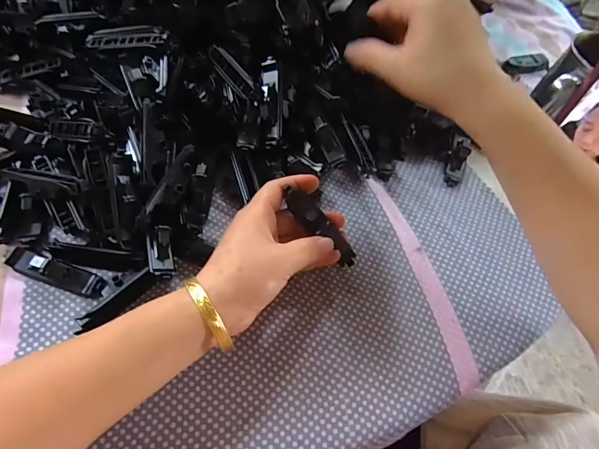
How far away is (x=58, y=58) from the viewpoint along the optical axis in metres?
0.358

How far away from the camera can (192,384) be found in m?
0.249

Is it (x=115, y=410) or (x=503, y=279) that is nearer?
(x=115, y=410)

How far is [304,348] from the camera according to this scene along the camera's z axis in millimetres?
272

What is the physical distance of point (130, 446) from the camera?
0.226 m

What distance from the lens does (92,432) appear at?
0.663 feet

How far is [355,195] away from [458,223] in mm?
99

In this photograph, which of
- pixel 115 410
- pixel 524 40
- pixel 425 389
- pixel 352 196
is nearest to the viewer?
pixel 115 410

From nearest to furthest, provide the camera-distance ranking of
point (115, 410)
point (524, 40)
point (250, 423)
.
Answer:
point (115, 410) < point (250, 423) < point (524, 40)

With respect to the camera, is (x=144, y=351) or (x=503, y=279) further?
(x=503, y=279)

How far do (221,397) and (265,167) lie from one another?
19.0 cm

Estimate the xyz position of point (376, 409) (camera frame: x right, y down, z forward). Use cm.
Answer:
(5.3, 12.8, 26.0)

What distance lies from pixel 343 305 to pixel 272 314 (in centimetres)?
5.7

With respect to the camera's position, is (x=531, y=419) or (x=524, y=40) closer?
(x=531, y=419)

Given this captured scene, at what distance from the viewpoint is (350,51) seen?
292mm

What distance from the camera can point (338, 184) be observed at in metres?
0.359

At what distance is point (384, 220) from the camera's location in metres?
0.340

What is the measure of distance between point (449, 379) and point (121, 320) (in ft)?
0.766

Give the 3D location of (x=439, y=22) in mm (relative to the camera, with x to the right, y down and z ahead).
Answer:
(91, -132, 248)

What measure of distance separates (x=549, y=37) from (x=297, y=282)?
52.8 centimetres

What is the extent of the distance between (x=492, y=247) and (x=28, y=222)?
1.305ft

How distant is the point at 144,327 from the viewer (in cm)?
20.6

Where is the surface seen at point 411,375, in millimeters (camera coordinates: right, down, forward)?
(81, 111, 276)
